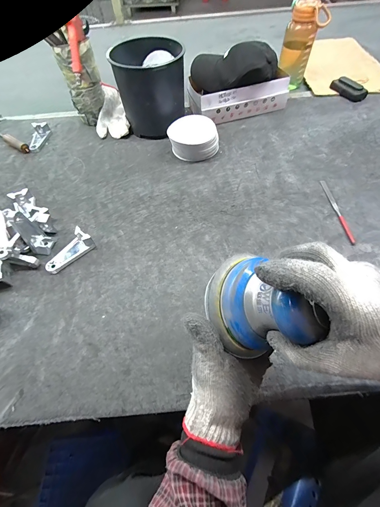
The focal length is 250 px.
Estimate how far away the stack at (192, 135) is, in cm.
63.0
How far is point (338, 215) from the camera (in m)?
0.52
